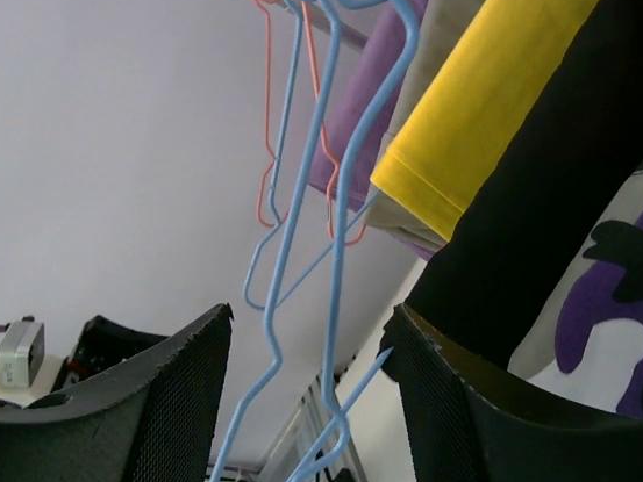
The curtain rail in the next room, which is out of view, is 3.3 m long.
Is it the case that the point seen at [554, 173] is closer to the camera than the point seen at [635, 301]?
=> No
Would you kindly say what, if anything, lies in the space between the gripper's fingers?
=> Part of a light blue hanger lies between the fingers.
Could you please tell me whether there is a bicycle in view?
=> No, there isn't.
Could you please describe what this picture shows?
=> Two dark gripper fingers reach toward blue and pink hangers, with several pieces of hanging cloth in different colours nearby.
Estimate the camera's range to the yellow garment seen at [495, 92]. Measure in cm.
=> 32.3 centimeters
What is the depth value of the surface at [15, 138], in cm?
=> 58.7 centimeters
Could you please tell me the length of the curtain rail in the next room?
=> The curtain rail in the next room is 3.3 m long.
